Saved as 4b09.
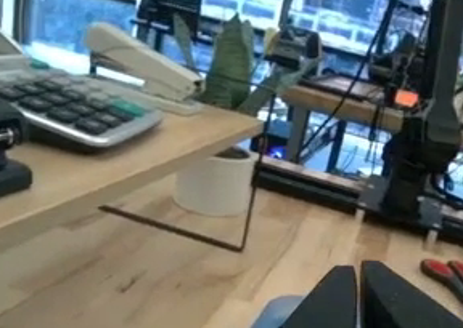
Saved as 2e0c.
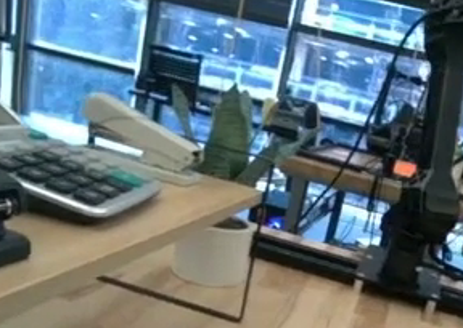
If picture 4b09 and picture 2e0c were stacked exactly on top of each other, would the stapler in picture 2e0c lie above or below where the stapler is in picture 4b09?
Below.
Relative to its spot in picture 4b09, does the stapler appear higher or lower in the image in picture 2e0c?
Lower.
